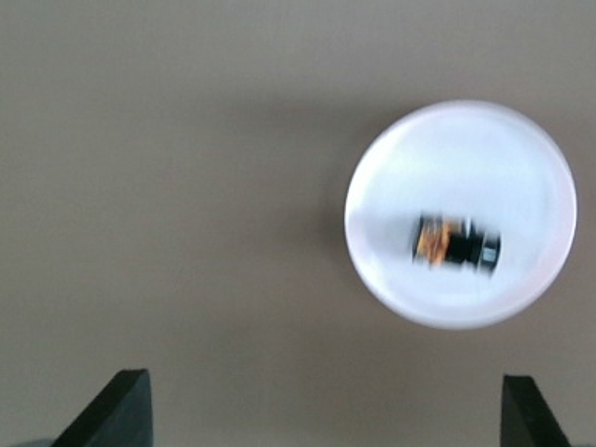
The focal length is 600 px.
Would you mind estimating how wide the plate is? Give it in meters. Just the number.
0.18
